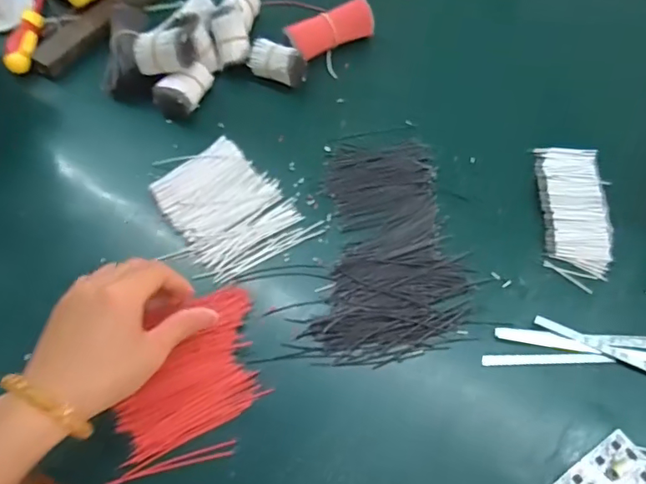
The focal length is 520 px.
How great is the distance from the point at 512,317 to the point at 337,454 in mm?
158

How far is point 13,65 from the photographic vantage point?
1.709ft

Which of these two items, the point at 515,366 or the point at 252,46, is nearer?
the point at 515,366

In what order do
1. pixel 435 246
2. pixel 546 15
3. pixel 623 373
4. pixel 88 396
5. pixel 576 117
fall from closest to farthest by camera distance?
pixel 88 396 < pixel 623 373 < pixel 435 246 < pixel 576 117 < pixel 546 15

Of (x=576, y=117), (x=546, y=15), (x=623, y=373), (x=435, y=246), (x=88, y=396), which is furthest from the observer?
(x=546, y=15)

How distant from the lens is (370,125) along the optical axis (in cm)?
48.3

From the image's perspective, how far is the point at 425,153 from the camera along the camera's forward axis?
45.8 centimetres

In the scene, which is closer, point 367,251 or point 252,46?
point 367,251

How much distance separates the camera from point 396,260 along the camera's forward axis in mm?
396

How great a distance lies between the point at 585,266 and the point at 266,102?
31.9 centimetres

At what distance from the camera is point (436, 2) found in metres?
0.56

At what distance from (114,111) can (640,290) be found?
1.585 feet

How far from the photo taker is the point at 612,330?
1.176ft

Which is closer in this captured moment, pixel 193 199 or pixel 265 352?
pixel 265 352

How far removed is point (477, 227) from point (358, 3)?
0.885 feet

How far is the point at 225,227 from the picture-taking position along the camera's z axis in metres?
0.43

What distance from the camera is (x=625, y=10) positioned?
1.776 ft

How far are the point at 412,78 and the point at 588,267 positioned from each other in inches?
9.68

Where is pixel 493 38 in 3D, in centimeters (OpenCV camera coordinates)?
(17.3, -20.5, 53.0)

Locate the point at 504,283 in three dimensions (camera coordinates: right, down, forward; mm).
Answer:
(137, 32, 386)

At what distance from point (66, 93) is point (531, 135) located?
0.45 meters

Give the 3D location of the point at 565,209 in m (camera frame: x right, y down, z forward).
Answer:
(0.193, -0.025, 0.407)

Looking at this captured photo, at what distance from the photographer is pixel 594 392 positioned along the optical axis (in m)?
0.34
